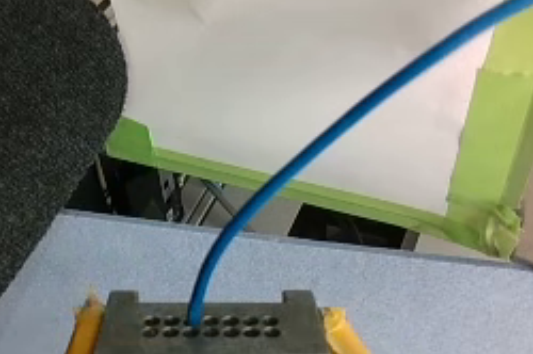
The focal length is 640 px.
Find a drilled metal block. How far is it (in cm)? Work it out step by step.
Pixel: (254, 352)
Opposite edges: (97, 344), (327, 344)
Apparent span = 327 - 97 = 230 px
True span: about 4.0 cm
Depth = focal length * true span / apparent span = 640 * 4.0 / 230 = 11.1 cm
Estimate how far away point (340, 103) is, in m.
0.414
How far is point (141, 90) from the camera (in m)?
0.507
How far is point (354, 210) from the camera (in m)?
0.489
